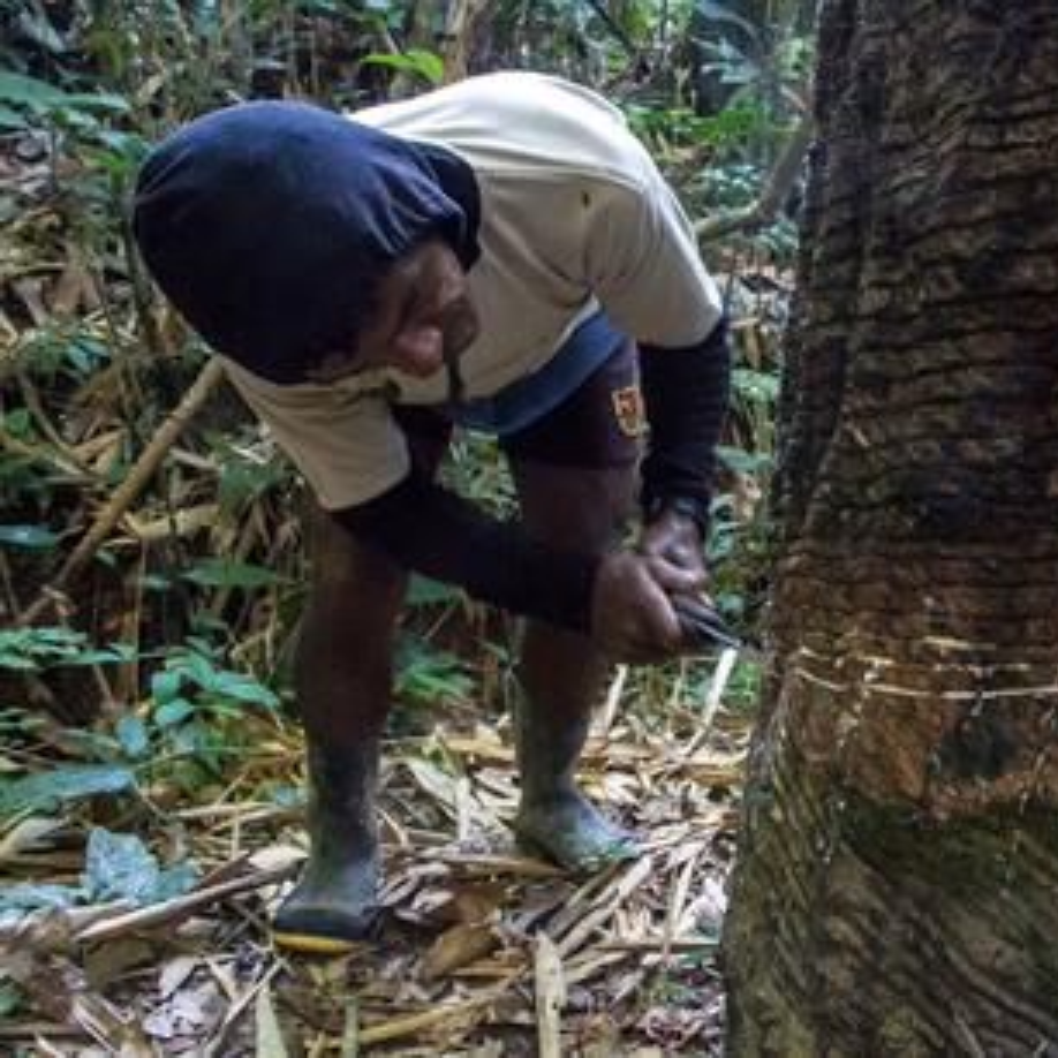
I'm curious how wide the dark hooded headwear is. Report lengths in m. Looks like 0.28 m.
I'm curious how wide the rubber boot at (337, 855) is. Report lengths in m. Looks like 0.10 m.
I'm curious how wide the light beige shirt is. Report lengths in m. Looks like 0.48 m.
